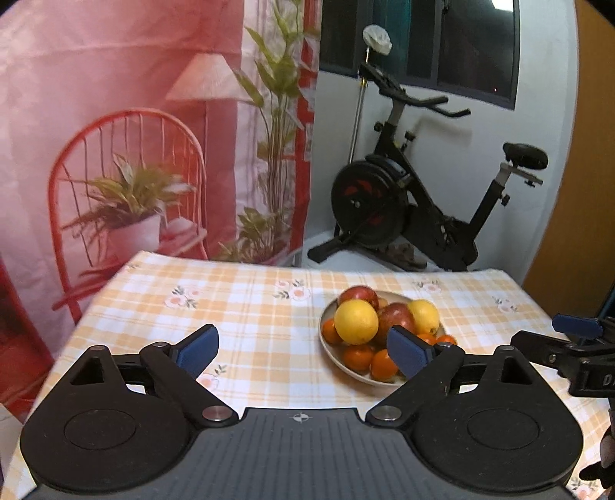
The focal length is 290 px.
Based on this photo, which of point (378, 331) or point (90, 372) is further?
point (378, 331)

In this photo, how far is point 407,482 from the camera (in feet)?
0.125

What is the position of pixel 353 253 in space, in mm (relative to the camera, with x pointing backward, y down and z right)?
(-1648, -42, 303)

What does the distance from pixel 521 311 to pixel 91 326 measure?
81.7cm

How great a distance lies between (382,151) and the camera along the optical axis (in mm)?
1321

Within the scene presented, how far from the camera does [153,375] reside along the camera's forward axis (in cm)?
7.6

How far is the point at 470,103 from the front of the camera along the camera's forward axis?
3.659 feet

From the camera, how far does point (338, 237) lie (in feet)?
5.571

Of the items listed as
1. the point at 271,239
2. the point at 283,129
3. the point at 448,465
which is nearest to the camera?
the point at 448,465

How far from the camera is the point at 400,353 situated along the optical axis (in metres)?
0.121

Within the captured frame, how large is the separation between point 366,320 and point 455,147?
1.355m

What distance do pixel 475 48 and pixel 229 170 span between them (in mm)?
1502

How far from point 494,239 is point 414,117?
2.603ft

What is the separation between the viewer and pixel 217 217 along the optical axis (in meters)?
0.801

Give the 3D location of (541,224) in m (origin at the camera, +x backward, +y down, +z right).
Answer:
(-1.046, -0.179, 1.189)

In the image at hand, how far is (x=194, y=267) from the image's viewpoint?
547 mm

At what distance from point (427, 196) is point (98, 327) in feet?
4.283

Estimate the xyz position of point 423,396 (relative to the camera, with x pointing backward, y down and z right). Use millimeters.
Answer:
(-66, 36, 33)

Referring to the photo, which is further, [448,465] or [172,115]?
[172,115]

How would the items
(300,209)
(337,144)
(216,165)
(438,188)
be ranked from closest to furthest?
(216,165), (300,209), (438,188), (337,144)

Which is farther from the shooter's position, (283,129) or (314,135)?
(314,135)

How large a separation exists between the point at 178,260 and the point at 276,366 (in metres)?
0.337

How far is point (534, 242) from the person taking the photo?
1.094 metres
